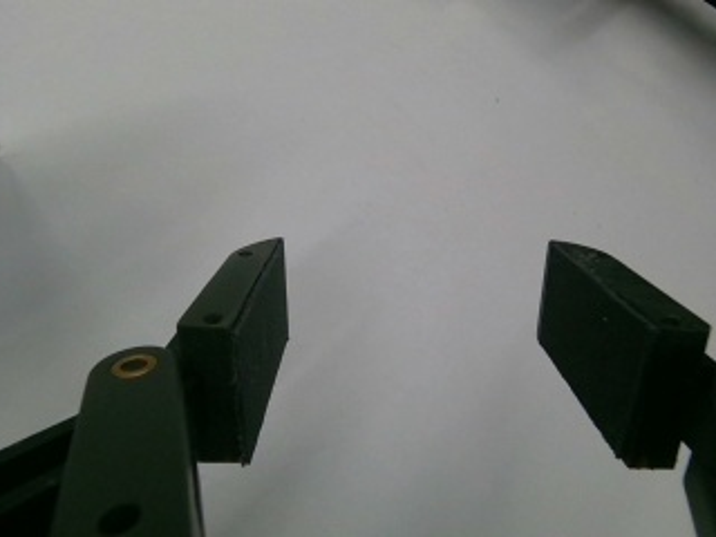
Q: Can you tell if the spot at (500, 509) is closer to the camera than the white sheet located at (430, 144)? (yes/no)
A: yes
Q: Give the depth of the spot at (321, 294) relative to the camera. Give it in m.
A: approx. 0.174m
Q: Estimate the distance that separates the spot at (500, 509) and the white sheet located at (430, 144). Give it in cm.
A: approx. 15.2cm
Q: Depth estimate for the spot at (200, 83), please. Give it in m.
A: approx. 0.206m
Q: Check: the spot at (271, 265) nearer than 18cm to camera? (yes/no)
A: yes
